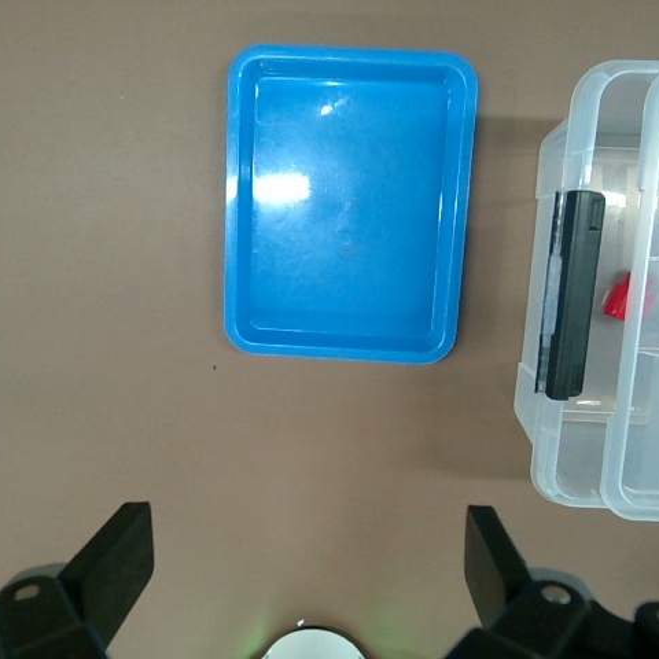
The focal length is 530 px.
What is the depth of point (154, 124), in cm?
59.8
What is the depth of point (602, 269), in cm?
61.1
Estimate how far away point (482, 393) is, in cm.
64.4
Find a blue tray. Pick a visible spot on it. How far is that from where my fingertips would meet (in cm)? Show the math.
Where the fingertips would meet: pixel (308, 536), depth ≈ 16.4 cm
Blue tray: pixel (352, 140), depth ≈ 59.3 cm
Ahead = object depth - fingertip depth = 59.3 - 16.4 = 42.9 cm
Right of the fingertips ≈ 2.2 cm
Down from the fingertips ≈ -28.0 cm
Distance = √(ahead² + right² + down²) = √(42.9² + 2.2² + (-28.0)²) = 51.3 cm
